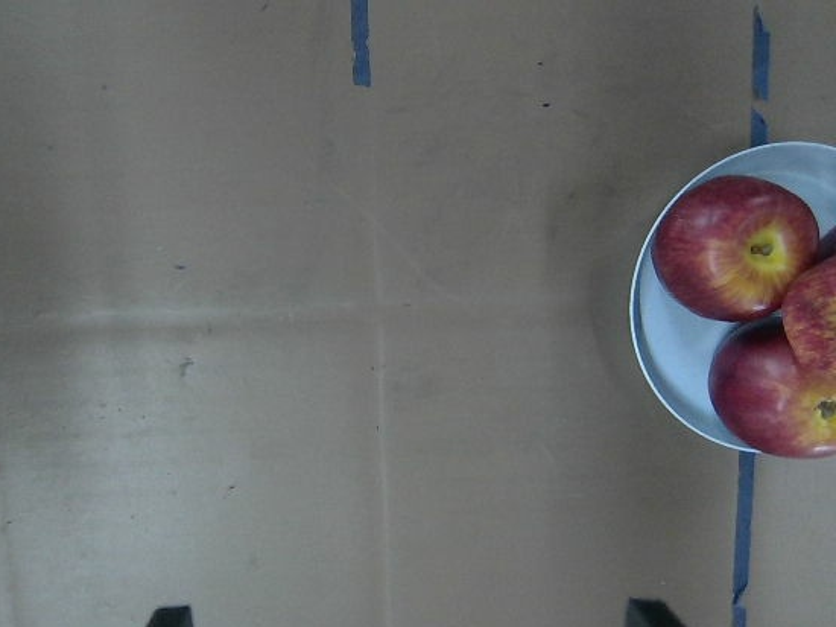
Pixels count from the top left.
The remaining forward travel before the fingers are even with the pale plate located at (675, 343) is 27.4 centimetres.
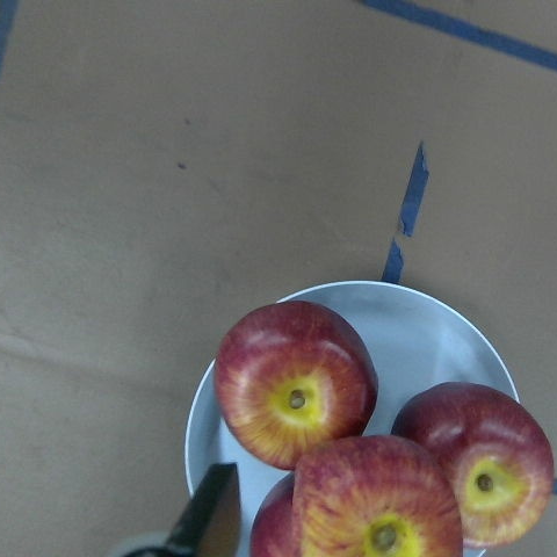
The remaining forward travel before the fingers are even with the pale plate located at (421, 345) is 14.3 centimetres.
